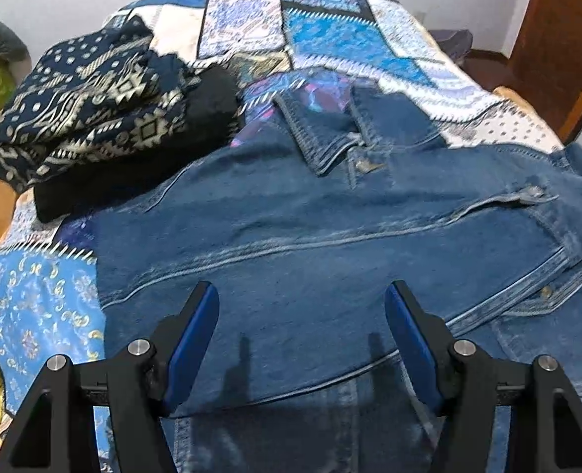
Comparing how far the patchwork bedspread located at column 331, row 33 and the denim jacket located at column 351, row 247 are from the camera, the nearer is the denim jacket.
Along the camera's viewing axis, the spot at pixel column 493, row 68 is 1.53 m out.
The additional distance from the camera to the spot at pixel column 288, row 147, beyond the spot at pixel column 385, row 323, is 0.09 m.
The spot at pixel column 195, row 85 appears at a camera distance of 0.33 m.
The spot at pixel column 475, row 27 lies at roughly 1.37 m from the camera.
